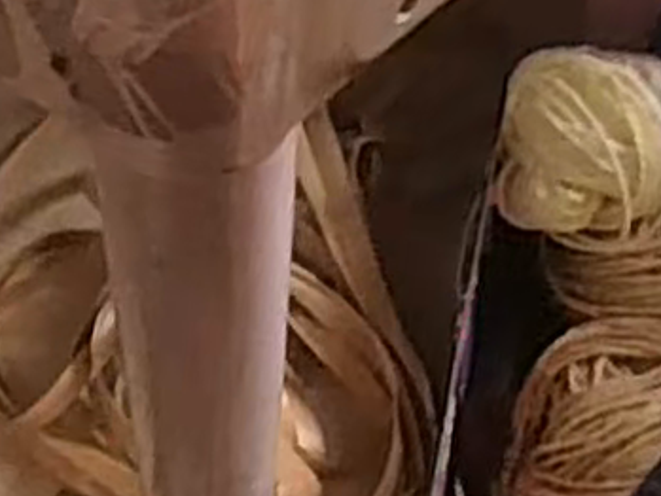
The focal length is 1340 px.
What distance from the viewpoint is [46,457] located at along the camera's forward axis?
102.6 centimetres

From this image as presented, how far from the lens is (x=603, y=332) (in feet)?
3.265

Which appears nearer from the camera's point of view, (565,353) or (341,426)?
(565,353)

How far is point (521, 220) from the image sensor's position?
1063 millimetres

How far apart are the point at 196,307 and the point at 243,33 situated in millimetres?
166

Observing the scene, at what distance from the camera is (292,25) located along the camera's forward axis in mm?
363

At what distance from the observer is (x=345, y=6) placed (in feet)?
1.202

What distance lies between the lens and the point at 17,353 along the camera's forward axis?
3.532 feet

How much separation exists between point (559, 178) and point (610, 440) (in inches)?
8.47

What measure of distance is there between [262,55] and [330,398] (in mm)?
736

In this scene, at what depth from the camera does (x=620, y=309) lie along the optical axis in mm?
1060

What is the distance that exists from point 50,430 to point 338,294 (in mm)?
257

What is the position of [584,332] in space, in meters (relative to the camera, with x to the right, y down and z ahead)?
(0.186, 0.063, 1.009)

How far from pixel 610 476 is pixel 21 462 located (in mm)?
446

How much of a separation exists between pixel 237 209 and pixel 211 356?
0.104m

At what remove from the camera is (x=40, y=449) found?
1025 millimetres

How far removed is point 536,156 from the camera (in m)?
1.043

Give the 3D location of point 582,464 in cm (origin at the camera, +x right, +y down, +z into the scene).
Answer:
(17.0, 14.8, 92.2)

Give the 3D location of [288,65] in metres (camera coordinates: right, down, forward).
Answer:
(-0.012, -0.050, 0.374)
